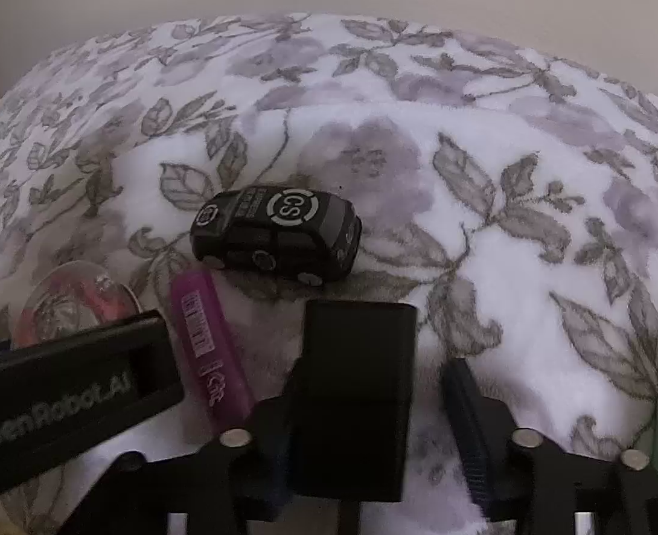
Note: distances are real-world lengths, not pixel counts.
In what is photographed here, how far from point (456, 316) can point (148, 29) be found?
0.483m

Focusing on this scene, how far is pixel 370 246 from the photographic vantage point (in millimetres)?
152

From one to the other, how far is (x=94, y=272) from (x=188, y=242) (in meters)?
0.048

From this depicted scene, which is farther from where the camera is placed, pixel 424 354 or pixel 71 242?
pixel 71 242

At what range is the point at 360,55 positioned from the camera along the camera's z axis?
0.773ft

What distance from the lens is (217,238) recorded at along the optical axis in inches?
5.66

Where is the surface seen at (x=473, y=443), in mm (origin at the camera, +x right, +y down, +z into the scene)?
(31, 40, 72)

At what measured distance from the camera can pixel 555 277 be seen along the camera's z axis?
0.132m

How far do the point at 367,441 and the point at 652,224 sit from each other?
0.178 metres

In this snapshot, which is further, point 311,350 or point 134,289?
point 134,289

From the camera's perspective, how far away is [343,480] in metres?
0.076

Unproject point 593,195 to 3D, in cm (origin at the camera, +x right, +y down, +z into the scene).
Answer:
(13.1, -3.7, 14.9)

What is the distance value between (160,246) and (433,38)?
24.3 centimetres

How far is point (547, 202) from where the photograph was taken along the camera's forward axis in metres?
0.151

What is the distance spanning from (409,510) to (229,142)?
0.193m

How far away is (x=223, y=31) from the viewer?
0.301m

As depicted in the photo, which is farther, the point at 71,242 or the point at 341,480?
the point at 71,242

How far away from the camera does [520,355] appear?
0.393ft

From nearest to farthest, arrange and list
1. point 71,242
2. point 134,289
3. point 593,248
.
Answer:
point 593,248 < point 134,289 < point 71,242

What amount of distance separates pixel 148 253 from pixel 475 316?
15.0 cm

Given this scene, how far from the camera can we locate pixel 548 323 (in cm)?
12.4

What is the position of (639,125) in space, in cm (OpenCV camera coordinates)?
(20.9, -10.0, 17.4)

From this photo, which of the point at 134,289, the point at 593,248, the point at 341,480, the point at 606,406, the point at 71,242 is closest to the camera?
the point at 341,480
